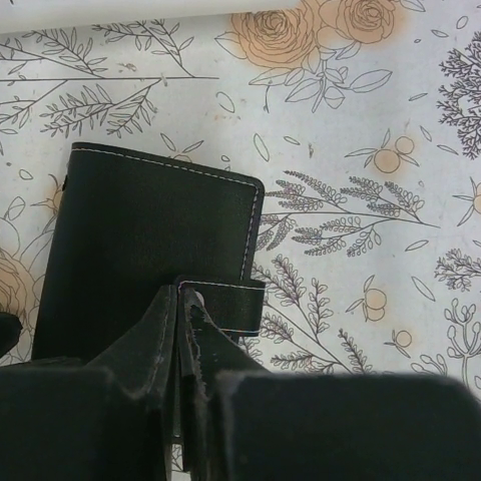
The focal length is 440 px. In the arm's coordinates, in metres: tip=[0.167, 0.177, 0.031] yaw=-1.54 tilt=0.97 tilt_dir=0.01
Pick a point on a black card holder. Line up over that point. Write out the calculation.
Black card holder: pixel (156, 222)
Going straight down, the gripper lands at: (176, 297)
Error right in the image ≈ -0.008 m
Error up in the image ≈ 0.027 m
Image right, in the arm's axes = (cos(yaw), sin(yaw)) = (cos(-1.54), sin(-1.54)) = (0.031, -1.000)
Image up, in the arm's axes = (-sin(yaw), cos(yaw)) = (1.000, 0.031)
Move = error right × image right + error up × image up = -0.008 × (0.031, -1.000) + 0.027 × (1.000, 0.031) = (0.027, 0.009) m
Target = tip + move = (0.167, 0.177) + (0.027, 0.009) = (0.194, 0.186) m
Length of the move = √(0.027² + 0.009²) = 0.028 m
Lined up already (within 0.02 m)? 0.028 ≥ 0.02, so no
